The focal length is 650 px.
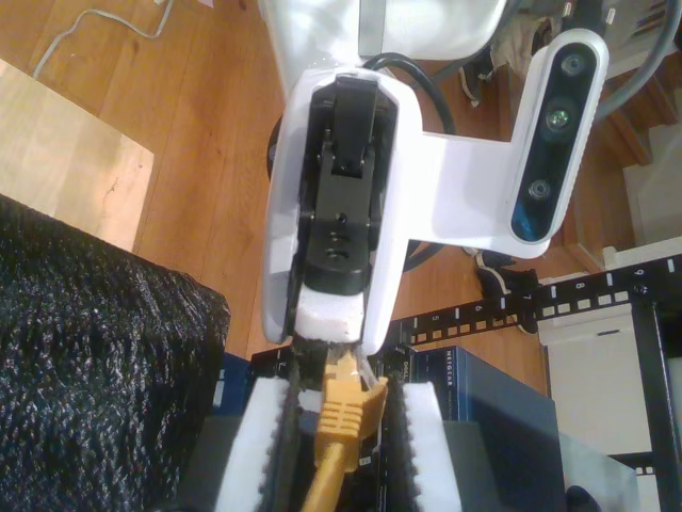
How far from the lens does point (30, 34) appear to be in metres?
1.709

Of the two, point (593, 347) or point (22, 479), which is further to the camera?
point (593, 347)

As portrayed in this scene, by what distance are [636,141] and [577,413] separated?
1.790m

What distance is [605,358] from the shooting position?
3.375m

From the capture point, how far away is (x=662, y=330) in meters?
0.477

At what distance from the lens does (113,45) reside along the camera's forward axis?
6.298 feet

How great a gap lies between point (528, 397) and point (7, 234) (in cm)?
48.4

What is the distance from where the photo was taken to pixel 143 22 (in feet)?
6.687

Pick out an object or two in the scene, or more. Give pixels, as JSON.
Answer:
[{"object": "orange boot", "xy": [346, 412]}]

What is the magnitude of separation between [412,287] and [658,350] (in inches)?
90.96

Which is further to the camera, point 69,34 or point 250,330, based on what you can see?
point 250,330

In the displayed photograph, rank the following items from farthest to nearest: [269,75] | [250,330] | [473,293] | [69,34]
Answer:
[473,293], [269,75], [250,330], [69,34]

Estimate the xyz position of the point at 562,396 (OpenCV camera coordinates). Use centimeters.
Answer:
(112.0, 74.8, 343.4)

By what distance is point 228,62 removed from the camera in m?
2.306

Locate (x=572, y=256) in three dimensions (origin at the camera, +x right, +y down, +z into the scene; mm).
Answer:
(1146, 13, 3341)

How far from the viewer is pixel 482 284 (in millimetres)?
3319

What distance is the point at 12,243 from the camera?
0.488 m

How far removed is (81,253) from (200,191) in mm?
1549
